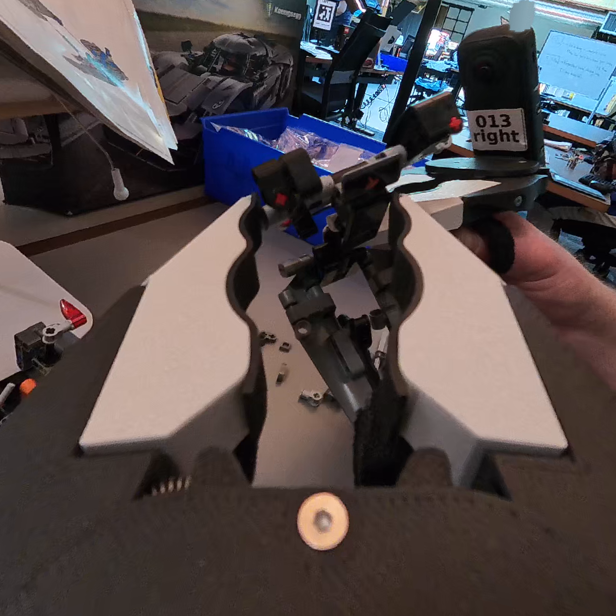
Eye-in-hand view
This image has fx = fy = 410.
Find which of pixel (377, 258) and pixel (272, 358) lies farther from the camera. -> pixel (272, 358)
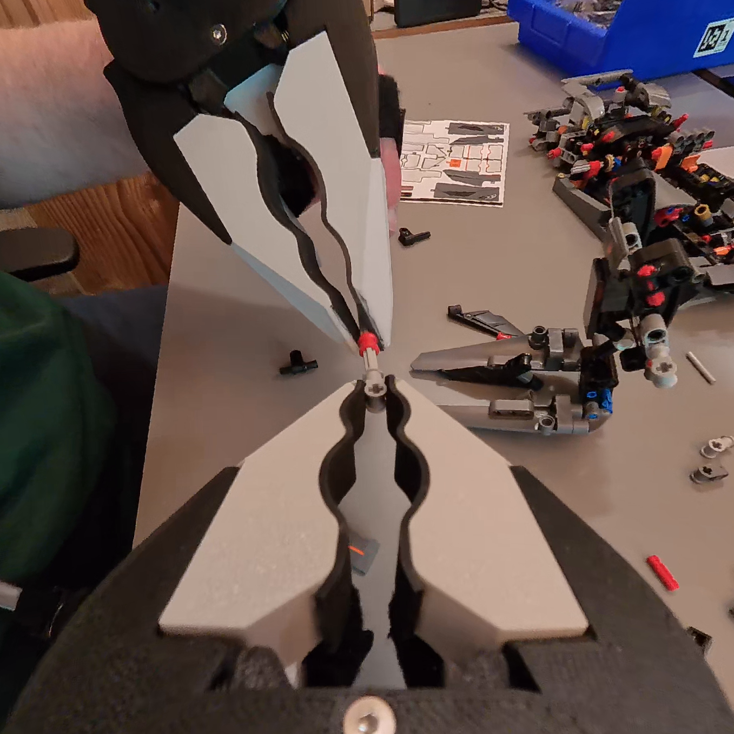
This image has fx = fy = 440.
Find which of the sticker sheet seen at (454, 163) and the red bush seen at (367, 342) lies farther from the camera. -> the sticker sheet
